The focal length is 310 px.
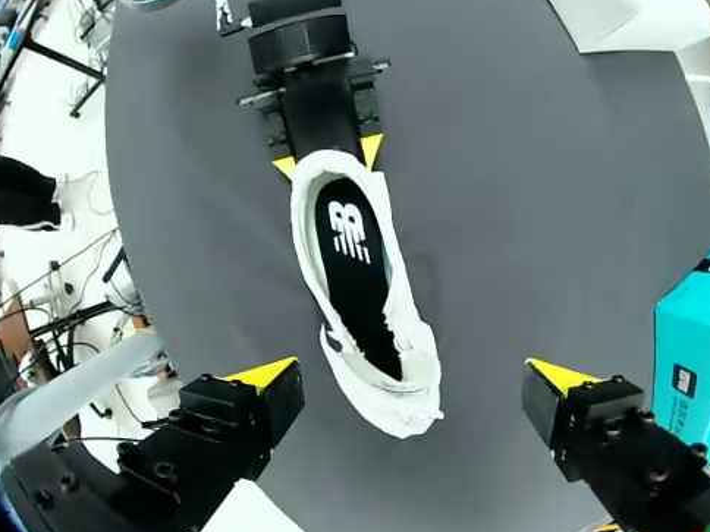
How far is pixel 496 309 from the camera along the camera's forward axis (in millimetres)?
318

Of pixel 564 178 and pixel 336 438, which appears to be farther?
pixel 336 438

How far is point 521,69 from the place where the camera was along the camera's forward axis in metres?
0.272

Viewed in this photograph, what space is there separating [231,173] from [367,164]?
15.8cm

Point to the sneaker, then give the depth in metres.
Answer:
[389,377], 0.246 metres

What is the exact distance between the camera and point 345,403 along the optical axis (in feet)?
1.136

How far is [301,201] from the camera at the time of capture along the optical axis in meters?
0.233

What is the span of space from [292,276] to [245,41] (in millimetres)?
296

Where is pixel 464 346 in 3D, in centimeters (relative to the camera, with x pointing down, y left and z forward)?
(9.4, -12.2, 32.7)

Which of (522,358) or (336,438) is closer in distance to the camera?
(522,358)

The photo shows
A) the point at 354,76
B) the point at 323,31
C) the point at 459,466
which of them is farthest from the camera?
the point at 459,466

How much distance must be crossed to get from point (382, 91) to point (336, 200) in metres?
0.140

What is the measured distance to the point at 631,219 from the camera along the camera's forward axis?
0.287 metres

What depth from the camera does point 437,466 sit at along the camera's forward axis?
1.166ft

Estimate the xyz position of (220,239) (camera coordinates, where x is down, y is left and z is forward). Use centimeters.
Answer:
(-2.8, 15.5, 32.8)

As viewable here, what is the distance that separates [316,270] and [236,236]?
0.404 feet

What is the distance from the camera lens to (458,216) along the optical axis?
306mm

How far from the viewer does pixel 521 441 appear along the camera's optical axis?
0.344 m
